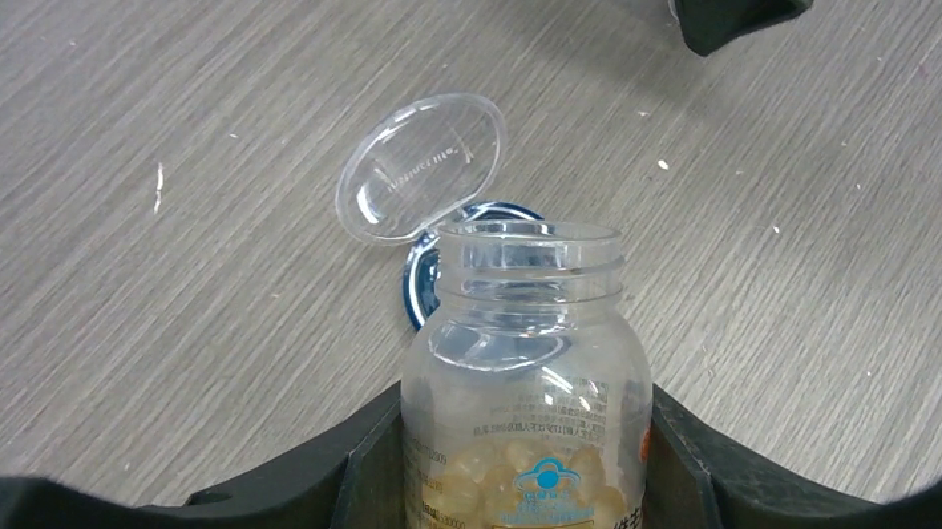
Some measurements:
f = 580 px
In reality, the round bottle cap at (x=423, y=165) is 5.8 centimeters wide.
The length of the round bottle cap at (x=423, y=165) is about 9.3 centimeters.
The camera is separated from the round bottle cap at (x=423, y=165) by 27.5 centimeters.
